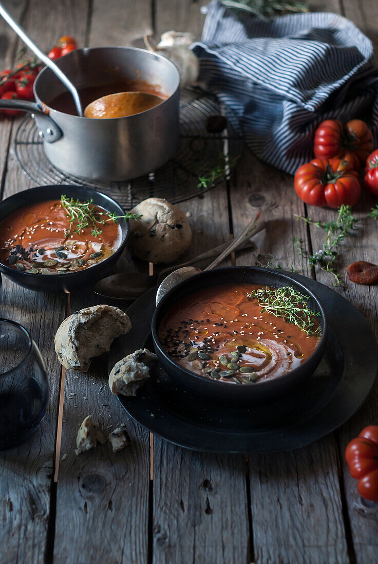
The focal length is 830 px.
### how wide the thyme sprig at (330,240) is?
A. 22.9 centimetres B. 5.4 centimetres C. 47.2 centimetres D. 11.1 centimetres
B.

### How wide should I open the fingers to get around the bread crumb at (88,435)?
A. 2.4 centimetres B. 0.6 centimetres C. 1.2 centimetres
A.

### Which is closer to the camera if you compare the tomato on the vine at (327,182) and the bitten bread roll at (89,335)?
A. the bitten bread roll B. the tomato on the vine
A.

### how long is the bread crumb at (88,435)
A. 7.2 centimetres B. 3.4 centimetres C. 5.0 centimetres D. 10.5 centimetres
B.

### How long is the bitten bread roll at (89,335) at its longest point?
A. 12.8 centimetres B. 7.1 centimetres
B.

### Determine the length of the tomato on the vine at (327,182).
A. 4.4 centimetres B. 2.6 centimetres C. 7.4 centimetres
C.

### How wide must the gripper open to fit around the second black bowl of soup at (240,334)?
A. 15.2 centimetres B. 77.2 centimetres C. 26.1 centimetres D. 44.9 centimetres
A.

